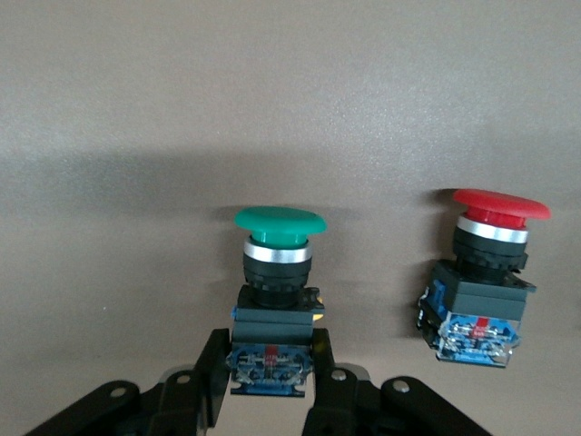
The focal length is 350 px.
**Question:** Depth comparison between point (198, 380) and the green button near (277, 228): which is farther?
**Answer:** green button near (277, 228)

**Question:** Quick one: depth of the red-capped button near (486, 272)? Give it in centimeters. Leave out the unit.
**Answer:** 15.3

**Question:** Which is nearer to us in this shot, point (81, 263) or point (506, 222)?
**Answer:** point (506, 222)

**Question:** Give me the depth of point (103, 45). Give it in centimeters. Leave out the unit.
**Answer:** 15.5

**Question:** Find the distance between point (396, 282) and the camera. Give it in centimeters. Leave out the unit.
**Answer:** 17.8

